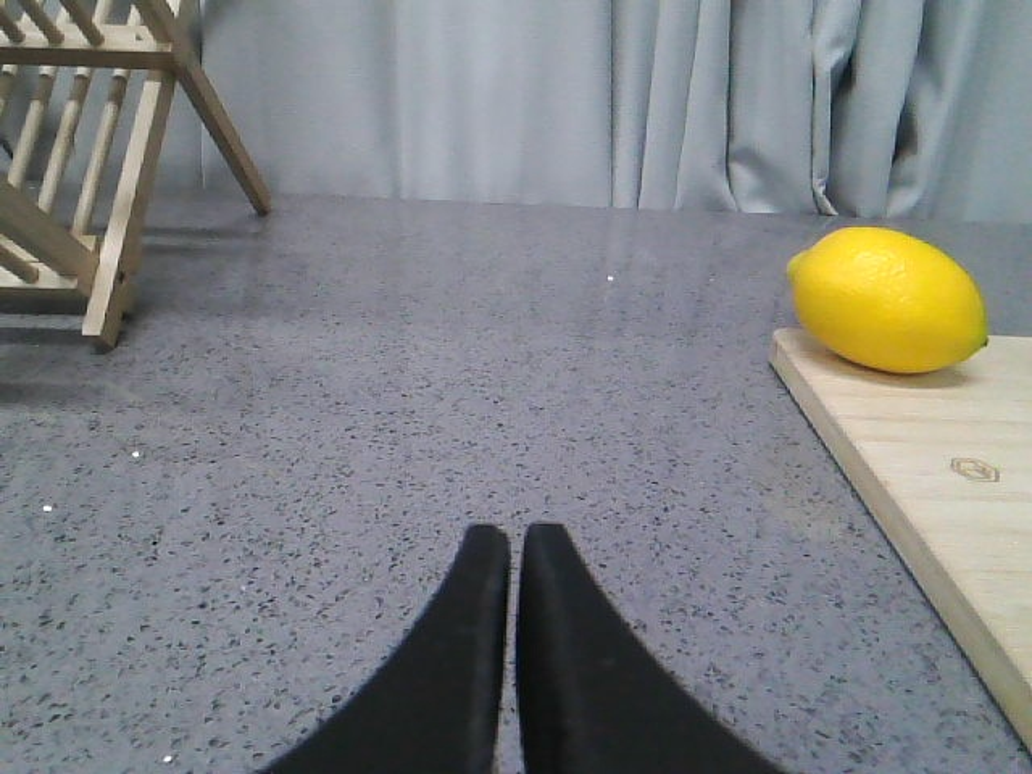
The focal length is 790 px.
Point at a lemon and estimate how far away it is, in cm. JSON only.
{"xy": [879, 294], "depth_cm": 35.7}
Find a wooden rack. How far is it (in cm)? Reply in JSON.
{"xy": [52, 258], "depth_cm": 38.4}
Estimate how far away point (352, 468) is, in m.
0.328
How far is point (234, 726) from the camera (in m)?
0.214
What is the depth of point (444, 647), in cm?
8.1
